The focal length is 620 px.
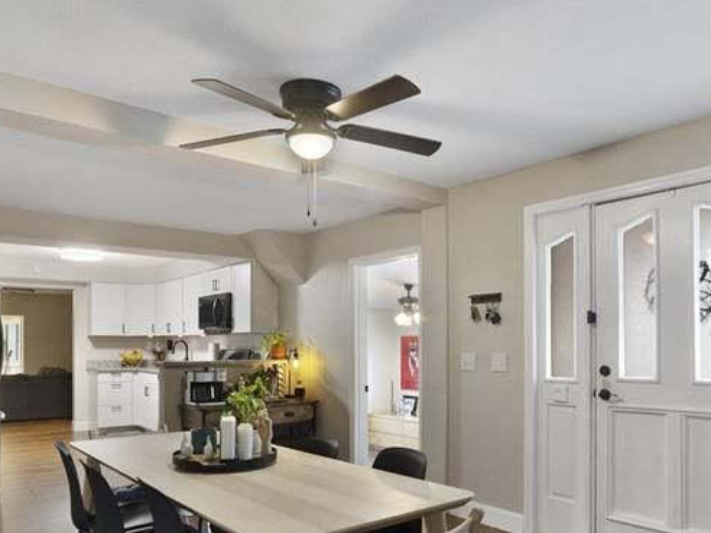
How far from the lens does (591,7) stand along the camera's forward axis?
7.58ft

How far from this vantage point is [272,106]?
2.51 m

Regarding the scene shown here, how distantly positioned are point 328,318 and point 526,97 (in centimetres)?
338

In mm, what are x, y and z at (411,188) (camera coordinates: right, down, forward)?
(401, -518, 4467)

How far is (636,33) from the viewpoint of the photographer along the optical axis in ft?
8.13

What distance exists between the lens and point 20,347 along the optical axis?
10520mm

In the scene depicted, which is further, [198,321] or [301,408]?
[198,321]

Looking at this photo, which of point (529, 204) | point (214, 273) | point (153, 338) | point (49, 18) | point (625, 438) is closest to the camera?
point (49, 18)

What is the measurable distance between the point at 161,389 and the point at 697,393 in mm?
5840

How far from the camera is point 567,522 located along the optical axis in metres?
3.66

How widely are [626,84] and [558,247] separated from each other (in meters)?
1.27

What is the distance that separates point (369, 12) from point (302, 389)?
443 centimetres

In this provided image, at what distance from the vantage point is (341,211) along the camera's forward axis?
17.7ft

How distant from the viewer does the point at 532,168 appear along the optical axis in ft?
13.5

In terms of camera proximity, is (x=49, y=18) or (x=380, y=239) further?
(x=380, y=239)

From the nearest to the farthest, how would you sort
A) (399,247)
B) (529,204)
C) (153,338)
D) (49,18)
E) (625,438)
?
1. (49,18)
2. (625,438)
3. (529,204)
4. (399,247)
5. (153,338)

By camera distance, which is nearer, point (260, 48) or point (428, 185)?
point (260, 48)

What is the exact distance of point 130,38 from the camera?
8.41 feet

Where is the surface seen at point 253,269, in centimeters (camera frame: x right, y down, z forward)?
(-106, 7, 662)

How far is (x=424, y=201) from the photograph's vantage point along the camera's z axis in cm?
459

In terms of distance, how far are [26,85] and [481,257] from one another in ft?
9.37

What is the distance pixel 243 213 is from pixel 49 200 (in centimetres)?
150

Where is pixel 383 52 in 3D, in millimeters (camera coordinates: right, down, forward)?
(120, -833, 2630)
